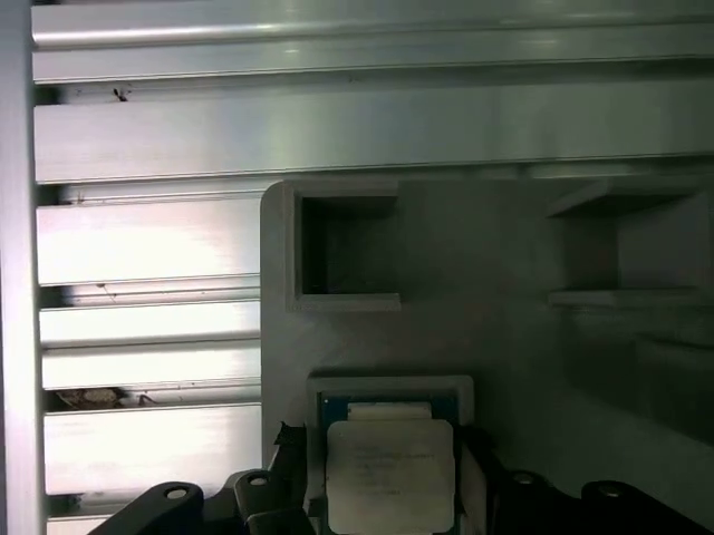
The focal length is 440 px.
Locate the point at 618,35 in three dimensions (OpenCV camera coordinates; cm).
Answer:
(10.6, -9.6, 17.5)

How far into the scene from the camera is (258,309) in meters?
0.169

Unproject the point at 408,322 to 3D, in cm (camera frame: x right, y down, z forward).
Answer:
(2.0, 1.8, 16.4)

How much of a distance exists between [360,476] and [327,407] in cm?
2.5

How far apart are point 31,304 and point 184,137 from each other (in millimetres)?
87

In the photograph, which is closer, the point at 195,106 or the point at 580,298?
the point at 580,298

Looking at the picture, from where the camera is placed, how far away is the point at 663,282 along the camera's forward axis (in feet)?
0.465

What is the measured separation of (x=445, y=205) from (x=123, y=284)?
0.419ft

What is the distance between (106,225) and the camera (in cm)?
17.0

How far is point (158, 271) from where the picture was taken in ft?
0.555

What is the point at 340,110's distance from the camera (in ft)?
0.565

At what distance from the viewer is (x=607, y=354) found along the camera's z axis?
0.539ft

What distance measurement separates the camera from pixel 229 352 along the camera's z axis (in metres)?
0.169

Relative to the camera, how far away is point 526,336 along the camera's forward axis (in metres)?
0.164

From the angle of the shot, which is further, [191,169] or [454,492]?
[191,169]

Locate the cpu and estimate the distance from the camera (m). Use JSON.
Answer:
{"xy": [391, 473], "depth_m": 0.147}

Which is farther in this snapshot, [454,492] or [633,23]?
[633,23]

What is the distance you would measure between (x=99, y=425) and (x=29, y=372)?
0.034 metres
